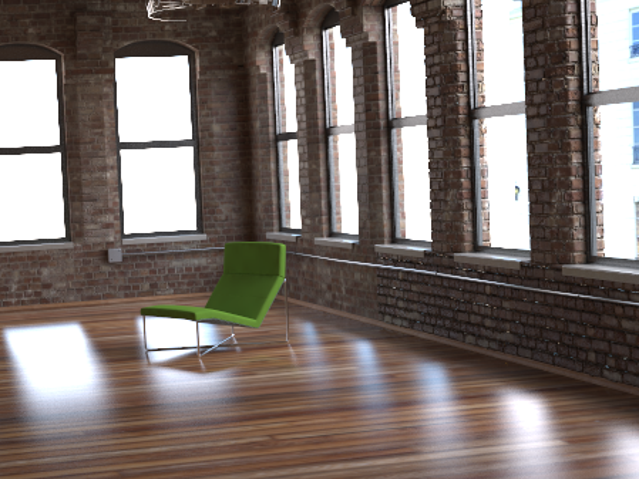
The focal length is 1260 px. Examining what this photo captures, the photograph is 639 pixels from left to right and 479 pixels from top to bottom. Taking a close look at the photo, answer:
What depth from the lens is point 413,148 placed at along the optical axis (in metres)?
10.4

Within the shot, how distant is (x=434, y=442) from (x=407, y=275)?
4.02m

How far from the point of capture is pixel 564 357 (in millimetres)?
8109

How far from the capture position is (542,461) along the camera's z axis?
19.2 ft

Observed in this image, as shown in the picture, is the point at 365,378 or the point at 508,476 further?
the point at 365,378

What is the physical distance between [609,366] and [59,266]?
725 centimetres

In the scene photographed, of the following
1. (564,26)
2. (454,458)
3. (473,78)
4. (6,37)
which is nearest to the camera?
(454,458)

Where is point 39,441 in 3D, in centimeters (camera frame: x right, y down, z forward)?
(-147, 107, 652)

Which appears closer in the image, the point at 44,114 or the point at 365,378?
the point at 365,378

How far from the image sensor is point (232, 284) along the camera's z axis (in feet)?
33.2

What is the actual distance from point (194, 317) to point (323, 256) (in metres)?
2.93

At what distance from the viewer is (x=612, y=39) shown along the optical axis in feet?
25.5

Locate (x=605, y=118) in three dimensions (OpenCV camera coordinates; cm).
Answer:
(170, -73, 785)

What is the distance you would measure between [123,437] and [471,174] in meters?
3.88

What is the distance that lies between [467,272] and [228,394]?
232 cm

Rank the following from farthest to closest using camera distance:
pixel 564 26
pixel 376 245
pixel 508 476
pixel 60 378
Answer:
pixel 376 245 > pixel 60 378 > pixel 564 26 > pixel 508 476

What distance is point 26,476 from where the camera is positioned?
575cm

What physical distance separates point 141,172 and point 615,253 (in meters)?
7.04

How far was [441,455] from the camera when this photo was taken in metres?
6.00

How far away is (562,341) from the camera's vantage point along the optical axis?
8.13m

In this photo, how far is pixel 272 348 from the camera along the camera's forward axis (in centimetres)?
965

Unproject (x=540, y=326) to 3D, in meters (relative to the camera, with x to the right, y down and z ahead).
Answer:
(1.41, 0.56, 8.38)

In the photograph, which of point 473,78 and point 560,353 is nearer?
point 560,353
